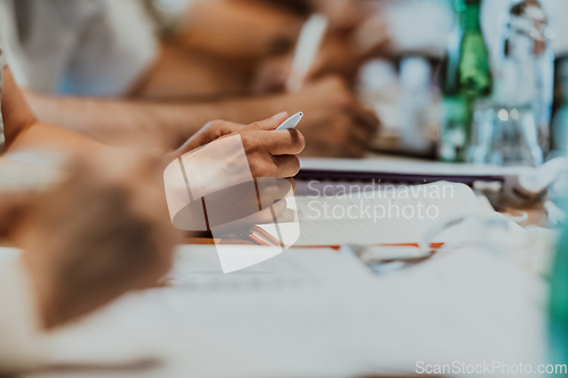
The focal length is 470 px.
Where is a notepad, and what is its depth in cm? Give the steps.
Position in the image: (373, 216)
Edge pixels: (252, 232), (477, 200)
Size in the image = √((477 − 252)² + (232 − 200)²) = 227 px
Physical size ≈ 17.0 cm
Distance from the camera = focal length × physical size ÷ size in the image = 470 × 17.0 ÷ 227 = 35.2 cm
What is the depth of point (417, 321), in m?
0.241
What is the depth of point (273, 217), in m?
0.326
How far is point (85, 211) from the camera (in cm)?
21.6
